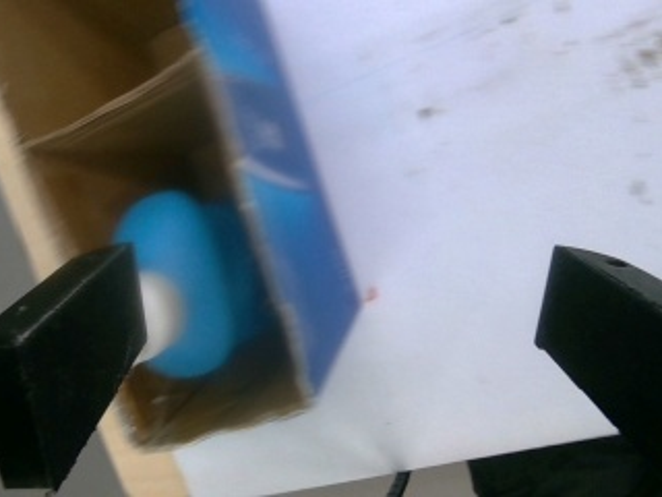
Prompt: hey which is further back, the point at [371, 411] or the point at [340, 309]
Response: The point at [371, 411] lies farther out.

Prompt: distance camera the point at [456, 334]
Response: 33.7 centimetres or so.

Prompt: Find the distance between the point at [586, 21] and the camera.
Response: The depth is 29.4 centimetres.

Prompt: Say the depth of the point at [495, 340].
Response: Close to 33.3 centimetres.

